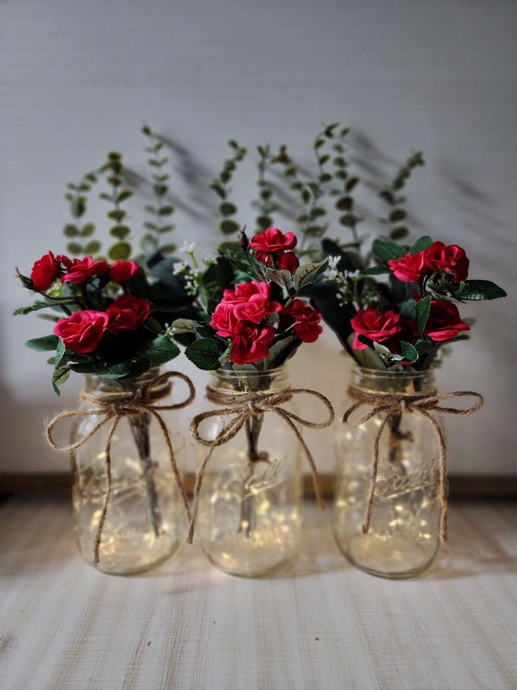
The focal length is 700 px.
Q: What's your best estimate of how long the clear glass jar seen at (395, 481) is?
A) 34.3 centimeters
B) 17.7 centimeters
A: B)
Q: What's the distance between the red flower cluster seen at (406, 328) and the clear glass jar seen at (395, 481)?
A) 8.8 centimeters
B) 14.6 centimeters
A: B)
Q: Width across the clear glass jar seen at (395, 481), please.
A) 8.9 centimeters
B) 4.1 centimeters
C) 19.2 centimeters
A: A)
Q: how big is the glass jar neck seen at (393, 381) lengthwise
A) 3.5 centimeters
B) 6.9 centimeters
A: B)
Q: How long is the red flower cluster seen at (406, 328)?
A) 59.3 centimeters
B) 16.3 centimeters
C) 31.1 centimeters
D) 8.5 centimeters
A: D)
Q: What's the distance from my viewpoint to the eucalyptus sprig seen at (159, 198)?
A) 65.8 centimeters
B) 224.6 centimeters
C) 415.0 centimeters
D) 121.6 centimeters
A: A)
